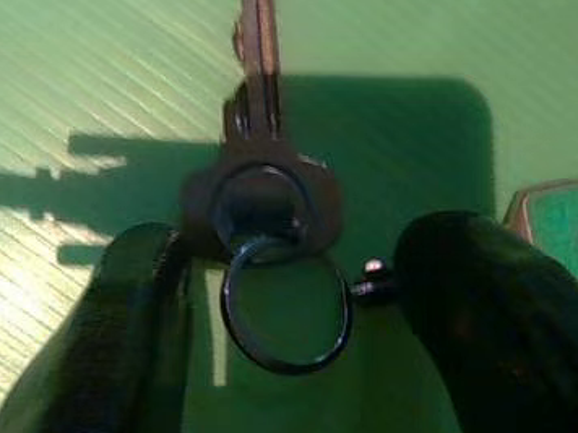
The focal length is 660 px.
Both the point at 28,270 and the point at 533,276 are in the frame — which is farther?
the point at 28,270

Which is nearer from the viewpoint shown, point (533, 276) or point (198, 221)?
point (533, 276)

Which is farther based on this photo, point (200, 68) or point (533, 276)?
point (200, 68)

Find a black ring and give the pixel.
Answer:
(323,362)

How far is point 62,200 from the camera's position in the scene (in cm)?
10.8

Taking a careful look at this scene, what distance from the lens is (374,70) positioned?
0.387ft

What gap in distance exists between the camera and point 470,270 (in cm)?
9.0

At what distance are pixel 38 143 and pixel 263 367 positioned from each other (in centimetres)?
5.3

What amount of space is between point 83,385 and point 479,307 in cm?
4.6

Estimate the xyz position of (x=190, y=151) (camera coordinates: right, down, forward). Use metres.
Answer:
(-0.017, -0.011, 0.111)

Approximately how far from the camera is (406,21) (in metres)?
0.121

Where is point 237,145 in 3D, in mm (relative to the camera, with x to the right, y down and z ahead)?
(-9, -12, 110)

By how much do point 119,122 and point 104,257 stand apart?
0.086 feet

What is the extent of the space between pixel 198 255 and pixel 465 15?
0.067m

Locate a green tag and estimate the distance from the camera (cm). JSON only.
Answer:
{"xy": [560, 227], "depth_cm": 11.6}

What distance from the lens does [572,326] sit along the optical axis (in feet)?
0.226

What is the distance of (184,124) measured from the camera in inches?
4.40

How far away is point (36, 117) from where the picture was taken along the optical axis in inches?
4.30

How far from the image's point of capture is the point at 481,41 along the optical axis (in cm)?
12.3
